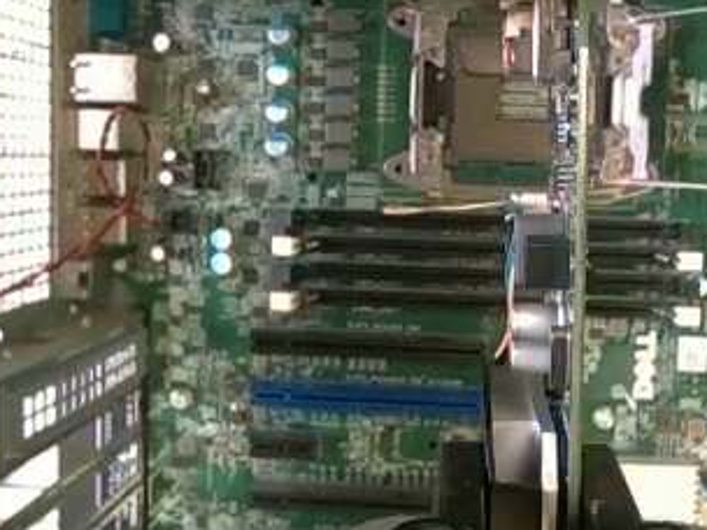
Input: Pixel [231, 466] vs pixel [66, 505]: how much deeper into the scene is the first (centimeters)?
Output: 6.0 cm
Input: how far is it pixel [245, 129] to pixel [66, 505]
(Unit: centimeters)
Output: 14.6 cm
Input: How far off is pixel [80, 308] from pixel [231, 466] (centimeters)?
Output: 8.5 cm
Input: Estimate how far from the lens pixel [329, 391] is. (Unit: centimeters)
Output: 35.6 cm
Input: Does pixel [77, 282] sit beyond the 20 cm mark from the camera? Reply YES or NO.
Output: YES
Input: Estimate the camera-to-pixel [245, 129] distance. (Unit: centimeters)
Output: 35.3 cm
